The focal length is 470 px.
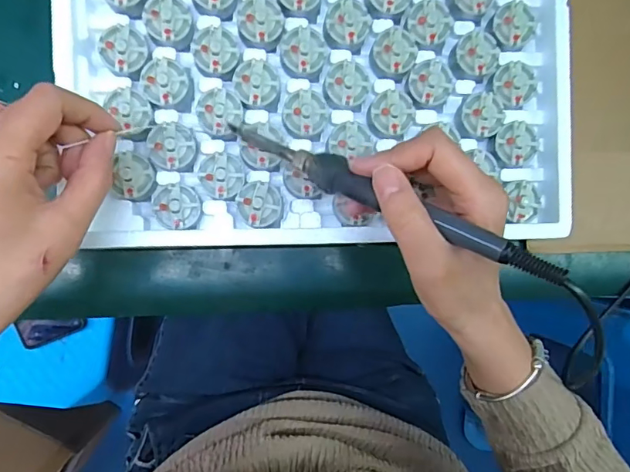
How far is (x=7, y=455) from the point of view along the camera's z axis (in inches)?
30.60

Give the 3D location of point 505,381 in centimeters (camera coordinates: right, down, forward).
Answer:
(11.8, 9.1, 28.7)

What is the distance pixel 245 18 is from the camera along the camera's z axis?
327 mm

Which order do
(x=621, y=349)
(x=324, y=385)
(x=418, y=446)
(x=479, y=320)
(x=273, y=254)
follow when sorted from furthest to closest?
(x=621, y=349) → (x=324, y=385) → (x=418, y=446) → (x=273, y=254) → (x=479, y=320)

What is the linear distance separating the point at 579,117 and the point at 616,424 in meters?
0.536

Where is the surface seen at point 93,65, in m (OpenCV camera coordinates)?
(-0.151, -0.116, 0.332)

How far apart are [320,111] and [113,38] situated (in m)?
0.144

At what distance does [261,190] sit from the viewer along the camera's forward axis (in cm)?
32.1

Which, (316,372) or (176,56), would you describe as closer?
(176,56)

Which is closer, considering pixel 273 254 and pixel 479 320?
pixel 479 320

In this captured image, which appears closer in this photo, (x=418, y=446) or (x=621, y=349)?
(x=418, y=446)

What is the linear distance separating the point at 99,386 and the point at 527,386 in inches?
20.70

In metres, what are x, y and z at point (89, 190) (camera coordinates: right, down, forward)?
(-0.122, -0.024, 0.258)

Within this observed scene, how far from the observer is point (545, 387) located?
0.290 meters

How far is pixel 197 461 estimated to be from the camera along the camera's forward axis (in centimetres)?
37.6

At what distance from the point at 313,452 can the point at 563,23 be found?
36.4 centimetres

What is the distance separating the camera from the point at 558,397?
294 millimetres

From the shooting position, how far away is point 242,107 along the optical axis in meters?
0.329

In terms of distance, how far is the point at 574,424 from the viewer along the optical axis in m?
0.296

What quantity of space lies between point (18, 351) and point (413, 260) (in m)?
0.562

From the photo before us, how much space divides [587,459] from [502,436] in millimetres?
51

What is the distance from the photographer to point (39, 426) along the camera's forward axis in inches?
33.01

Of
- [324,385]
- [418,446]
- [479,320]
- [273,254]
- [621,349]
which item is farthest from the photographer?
[621,349]
